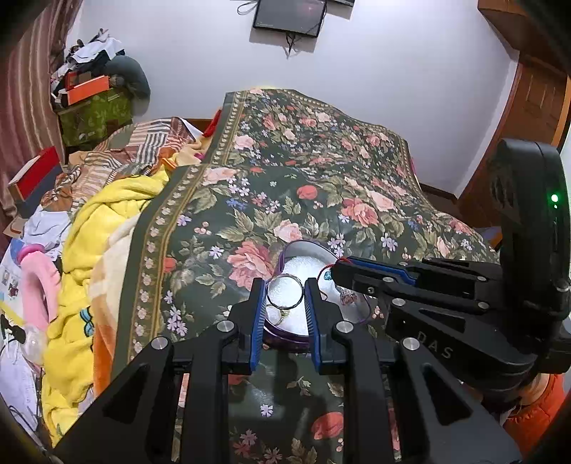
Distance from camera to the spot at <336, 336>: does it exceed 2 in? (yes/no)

yes

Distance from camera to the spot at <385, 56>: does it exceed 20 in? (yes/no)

yes

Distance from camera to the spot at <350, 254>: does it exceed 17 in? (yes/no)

no

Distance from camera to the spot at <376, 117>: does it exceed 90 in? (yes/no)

no

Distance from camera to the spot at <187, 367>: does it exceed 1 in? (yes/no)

yes

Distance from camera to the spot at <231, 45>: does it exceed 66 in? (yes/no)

no

